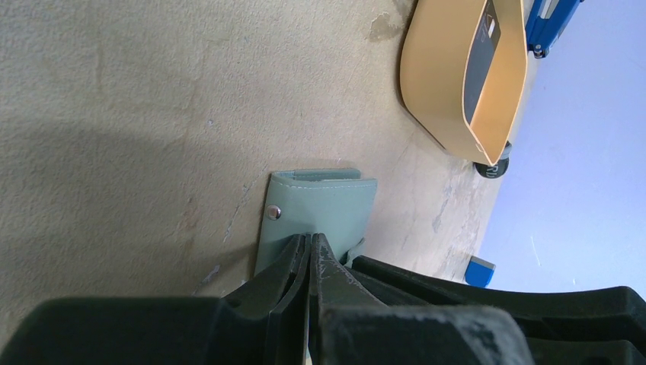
more distant of the surface at 474,99 / the surface at 606,211 ... the surface at 606,211
distance camera to the surface at 542,217 ... 61.2 cm
depth reading for the surface at 4,125 ... 7.3 cm
the surface at 158,264 compared to the surface at 499,29, nearer ... the surface at 158,264
direct distance the surface at 606,211–the surface at 499,29 ... 49.7 cm
the surface at 574,296 distance to camera ... 12.8 cm
